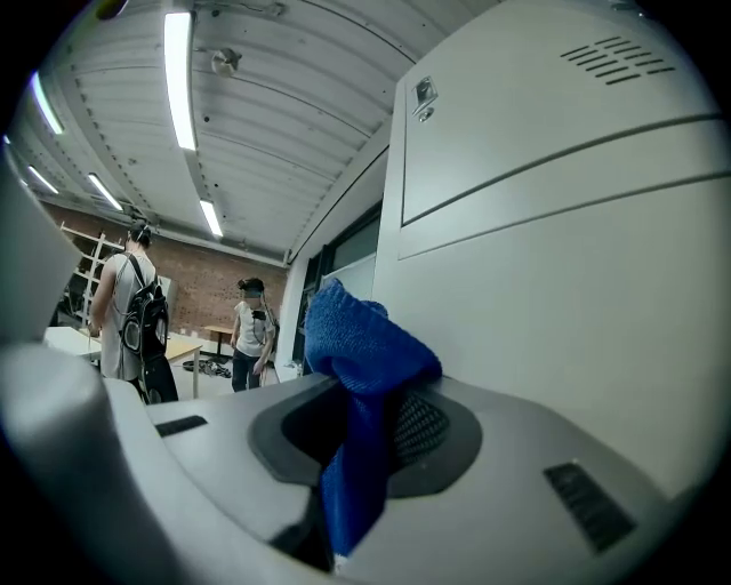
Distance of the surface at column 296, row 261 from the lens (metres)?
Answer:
3.650 metres.
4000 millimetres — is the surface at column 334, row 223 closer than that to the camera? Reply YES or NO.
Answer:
YES.
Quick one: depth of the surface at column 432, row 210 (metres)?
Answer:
0.113 metres.
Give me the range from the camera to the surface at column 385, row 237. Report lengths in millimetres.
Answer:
154 millimetres.
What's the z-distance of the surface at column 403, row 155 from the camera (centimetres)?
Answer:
15.8 centimetres.
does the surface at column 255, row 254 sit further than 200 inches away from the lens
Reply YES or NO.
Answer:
NO.
